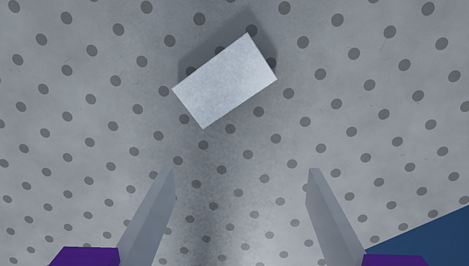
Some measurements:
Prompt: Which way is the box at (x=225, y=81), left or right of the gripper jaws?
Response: left

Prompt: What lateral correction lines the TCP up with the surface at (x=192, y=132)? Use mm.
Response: left by 49 mm

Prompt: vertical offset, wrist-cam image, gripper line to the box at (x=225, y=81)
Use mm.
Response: up by 31 mm

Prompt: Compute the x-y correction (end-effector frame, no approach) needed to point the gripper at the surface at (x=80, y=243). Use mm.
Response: left by 192 mm, down by 168 mm

